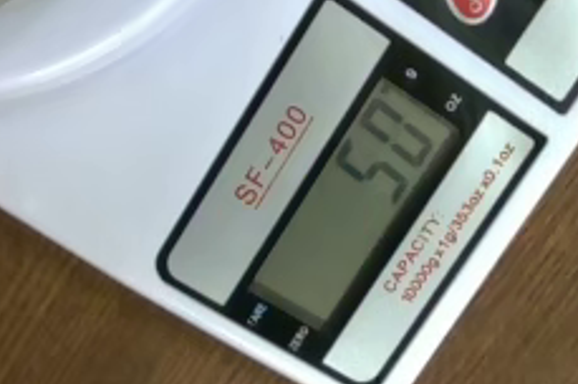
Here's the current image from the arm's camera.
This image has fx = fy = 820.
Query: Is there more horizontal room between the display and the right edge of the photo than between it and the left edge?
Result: no
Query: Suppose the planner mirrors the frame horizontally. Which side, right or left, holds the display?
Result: left
